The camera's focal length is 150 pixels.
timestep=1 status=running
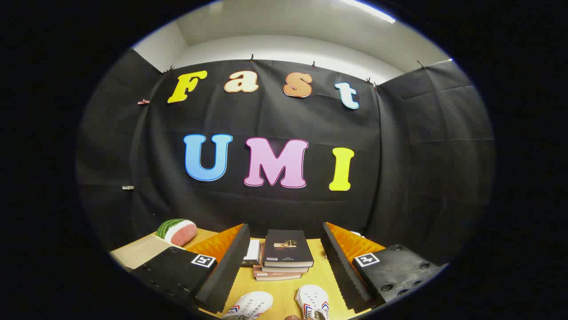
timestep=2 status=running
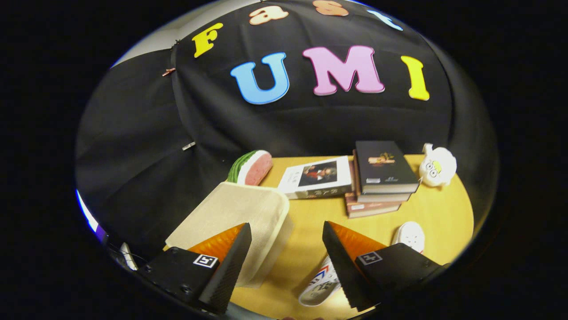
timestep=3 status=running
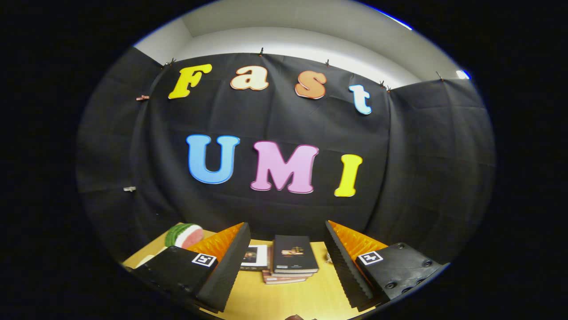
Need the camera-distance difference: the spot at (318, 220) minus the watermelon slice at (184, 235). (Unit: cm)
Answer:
About 43.2 cm further away.
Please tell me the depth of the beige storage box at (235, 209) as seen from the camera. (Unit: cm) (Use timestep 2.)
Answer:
Close to 30.2 cm.
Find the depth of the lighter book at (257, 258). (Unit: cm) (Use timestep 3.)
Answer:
Roughly 48.4 cm from the viewpoint.
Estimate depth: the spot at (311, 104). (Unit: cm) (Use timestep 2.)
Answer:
I'd say 68.8 cm.
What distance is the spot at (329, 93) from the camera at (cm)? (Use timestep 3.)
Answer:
86.2 cm or so.
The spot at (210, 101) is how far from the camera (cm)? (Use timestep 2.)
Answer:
The depth is 75.8 cm.
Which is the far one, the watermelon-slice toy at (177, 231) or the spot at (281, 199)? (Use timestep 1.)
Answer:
The spot at (281, 199) is the more distant one.
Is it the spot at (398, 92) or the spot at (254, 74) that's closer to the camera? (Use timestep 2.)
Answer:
That's the spot at (398, 92).
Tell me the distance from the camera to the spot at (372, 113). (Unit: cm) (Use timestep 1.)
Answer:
I'd estimate 98.9 cm.
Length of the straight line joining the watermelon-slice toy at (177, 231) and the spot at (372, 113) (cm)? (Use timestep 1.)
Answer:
I'd say 156.2 cm.
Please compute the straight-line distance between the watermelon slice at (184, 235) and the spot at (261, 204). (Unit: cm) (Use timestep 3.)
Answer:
roughly 49.9 cm
